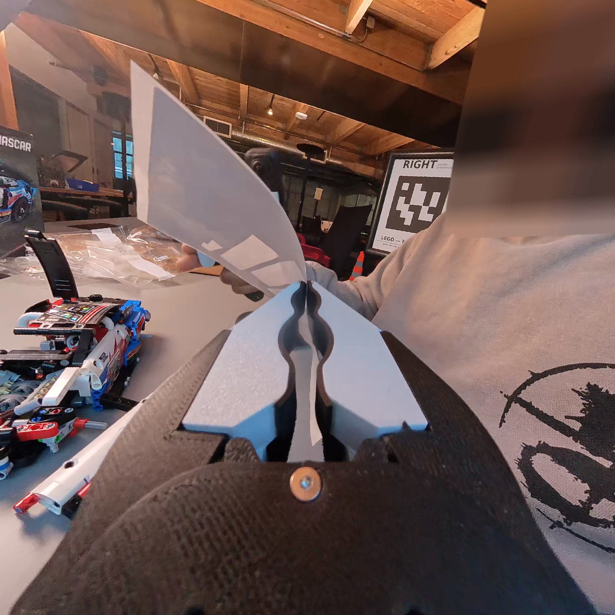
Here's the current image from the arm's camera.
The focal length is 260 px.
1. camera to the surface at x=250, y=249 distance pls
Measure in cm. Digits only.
14.6
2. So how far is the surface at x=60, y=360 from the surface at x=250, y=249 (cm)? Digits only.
20.9
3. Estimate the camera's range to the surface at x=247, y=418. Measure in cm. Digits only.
6.6
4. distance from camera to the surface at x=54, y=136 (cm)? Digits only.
392.1
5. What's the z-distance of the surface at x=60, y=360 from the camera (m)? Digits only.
0.221
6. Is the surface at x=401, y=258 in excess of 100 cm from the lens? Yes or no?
no
